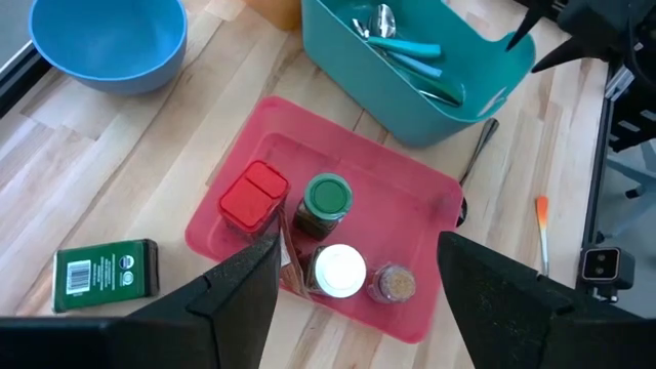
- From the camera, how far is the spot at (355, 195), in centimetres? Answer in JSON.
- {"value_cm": 42.1}
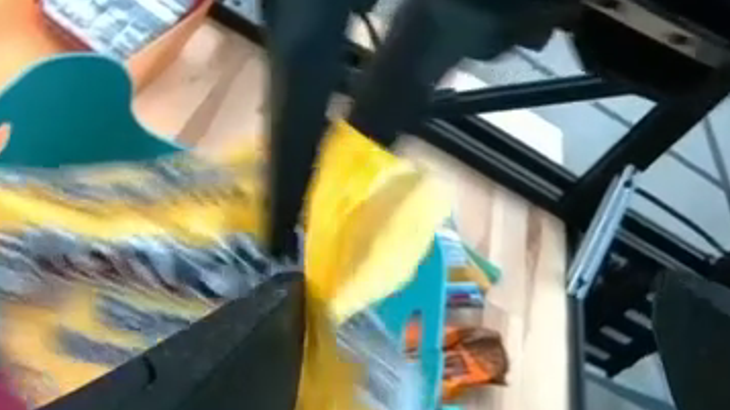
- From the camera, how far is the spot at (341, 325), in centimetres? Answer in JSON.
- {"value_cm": 11.5}
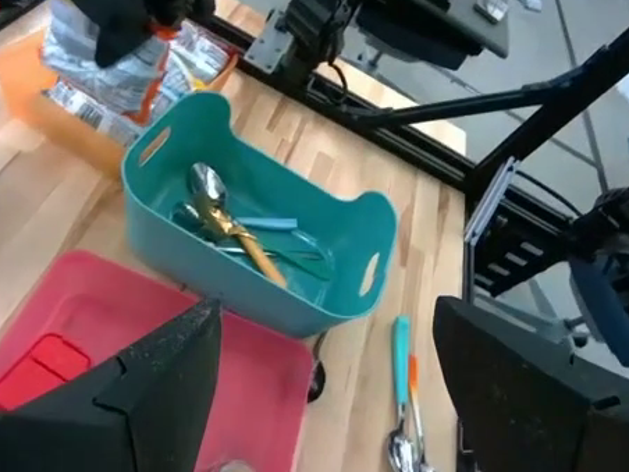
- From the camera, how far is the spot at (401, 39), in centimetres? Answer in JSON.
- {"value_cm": 117.6}
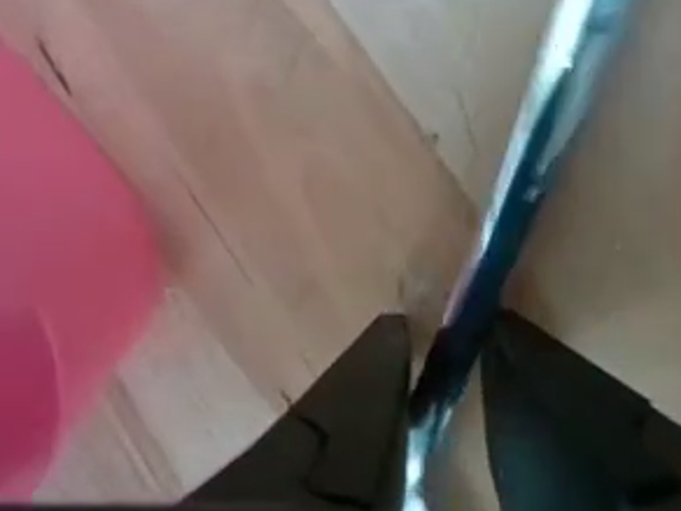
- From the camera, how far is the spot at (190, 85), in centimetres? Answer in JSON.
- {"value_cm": 10.9}
